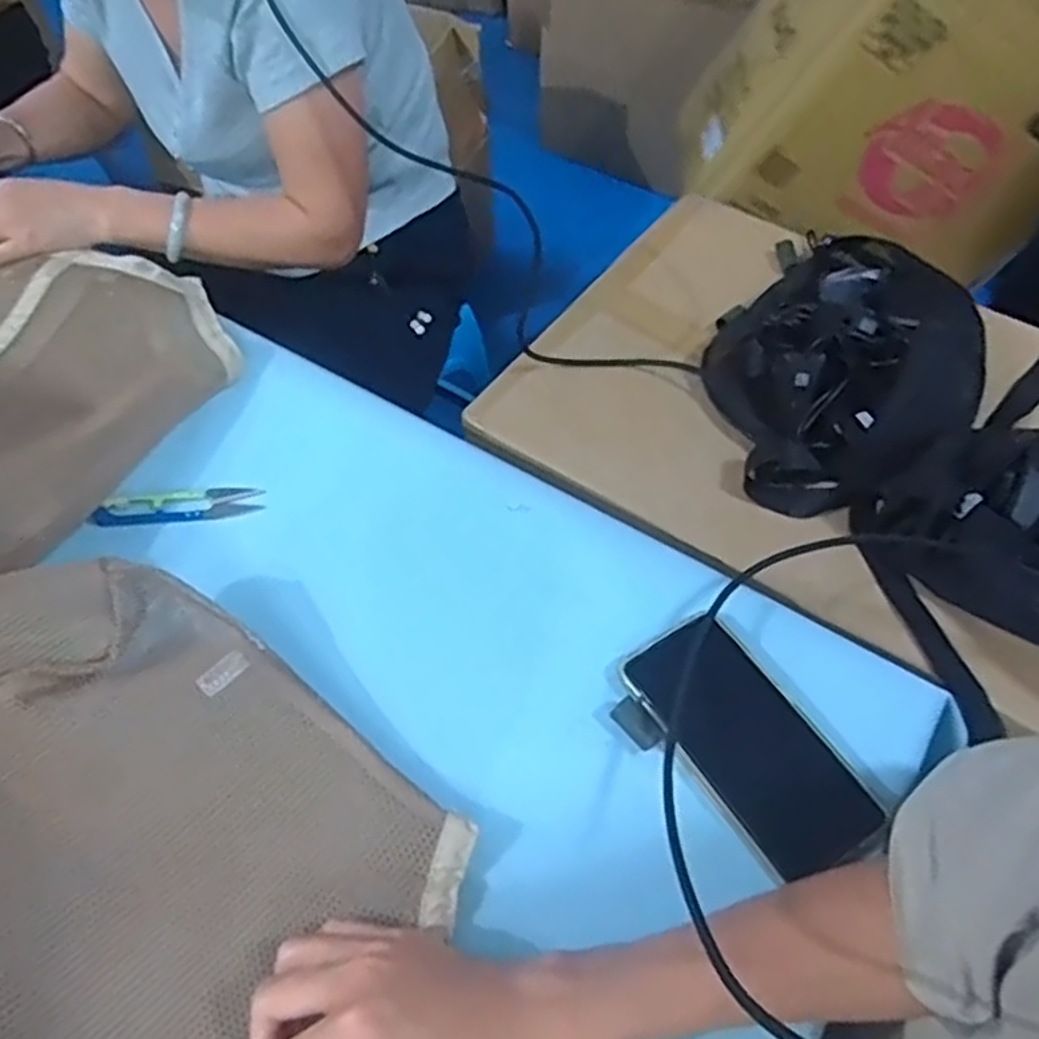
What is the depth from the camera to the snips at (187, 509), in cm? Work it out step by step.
Opposite edges: (89, 519), (263, 504)
Actual span across the line of sight ≈ 13.0 cm
Span in the image = √((263 - 89)² + (519 - 504)²) = 175 px
Focal length ≈ 820 px
Distance from the camera = focal length × actual span / span in the image = 820 × 13.0 / 175 = 60.9 cm
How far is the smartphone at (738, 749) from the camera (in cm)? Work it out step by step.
Opposite edges: (660, 637), (850, 858)
Actual span across the line of sight ≈ 17.6 cm
Span in the image = √((850 - 660)² + (858 - 637)²) = 291 px
Distance from the camera = focal length × actual span / span in the image = 820 × 17.6 / 291 = 49.6 cm
